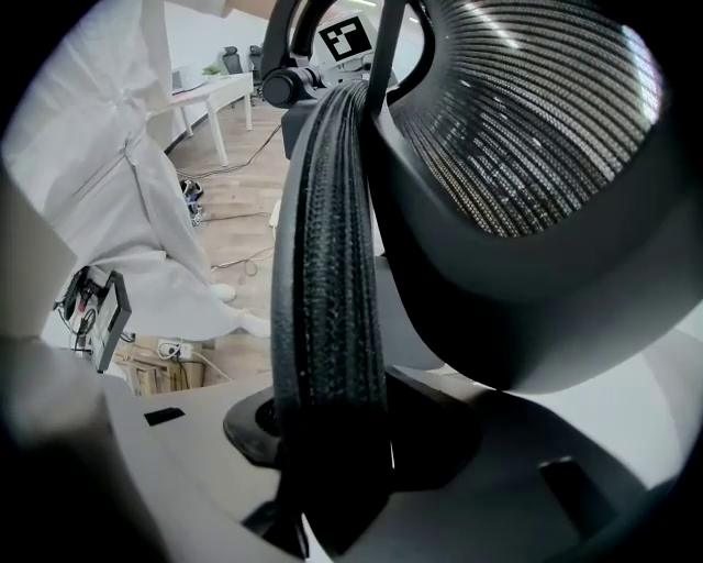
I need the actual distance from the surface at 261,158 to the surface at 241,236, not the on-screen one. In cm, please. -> 91.0
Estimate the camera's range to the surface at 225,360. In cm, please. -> 69.0
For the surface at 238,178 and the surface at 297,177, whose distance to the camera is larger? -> surface at 238,178
